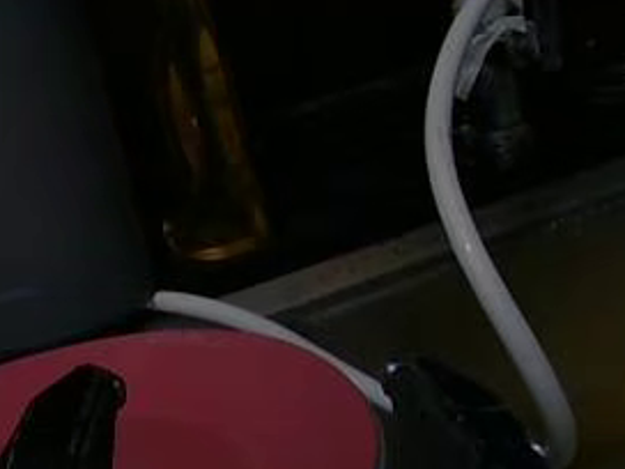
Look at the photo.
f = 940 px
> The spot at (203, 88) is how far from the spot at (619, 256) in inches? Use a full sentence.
Between the spot at (619, 256) and the spot at (203, 88), the distance is 10.0 in.
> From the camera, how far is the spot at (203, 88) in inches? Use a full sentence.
The z-distance from the camera to the spot at (203, 88) is 19.6 in.
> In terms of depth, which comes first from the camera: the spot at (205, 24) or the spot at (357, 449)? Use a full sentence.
Depth-wise, of the spot at (205, 24) and the spot at (357, 449), the nearer is the spot at (357, 449).
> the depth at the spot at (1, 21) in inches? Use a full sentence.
The distance between the lens and the spot at (1, 21) is 15.7 in.
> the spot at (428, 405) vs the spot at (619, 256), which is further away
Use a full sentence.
Given the spot at (428, 405) and the spot at (619, 256), the farther one from the lens is the spot at (619, 256).
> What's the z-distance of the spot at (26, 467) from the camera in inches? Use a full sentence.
The range from the camera to the spot at (26, 467) is 3.2 in.
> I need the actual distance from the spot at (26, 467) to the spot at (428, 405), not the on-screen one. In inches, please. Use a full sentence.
The distance from the spot at (26, 467) to the spot at (428, 405) is 1.6 in.
